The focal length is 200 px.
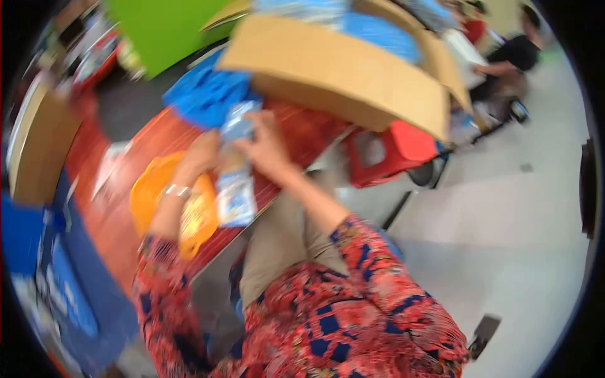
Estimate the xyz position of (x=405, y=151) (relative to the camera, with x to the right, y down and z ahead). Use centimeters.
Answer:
(48.8, -17.0, 77.3)

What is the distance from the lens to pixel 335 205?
1.185 feet

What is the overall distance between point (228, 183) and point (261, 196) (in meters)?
0.086

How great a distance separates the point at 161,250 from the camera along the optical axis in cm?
22.1

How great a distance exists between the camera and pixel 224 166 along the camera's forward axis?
425 mm

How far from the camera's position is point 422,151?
805 millimetres

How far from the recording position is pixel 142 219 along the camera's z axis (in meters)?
0.306

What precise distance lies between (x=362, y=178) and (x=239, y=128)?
87.3 centimetres

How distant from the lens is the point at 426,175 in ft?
4.227

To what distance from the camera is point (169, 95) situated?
39.7 centimetres

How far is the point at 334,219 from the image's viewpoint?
1.167 feet

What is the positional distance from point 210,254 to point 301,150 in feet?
1.074

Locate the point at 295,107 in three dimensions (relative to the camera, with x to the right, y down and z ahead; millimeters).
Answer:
(-4, -209, 470)

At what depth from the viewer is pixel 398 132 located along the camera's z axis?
2.469 feet

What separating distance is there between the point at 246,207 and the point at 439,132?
0.409 m

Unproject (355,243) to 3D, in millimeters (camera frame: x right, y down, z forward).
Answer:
(106, 98, 332)

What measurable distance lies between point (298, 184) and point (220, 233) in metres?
0.225
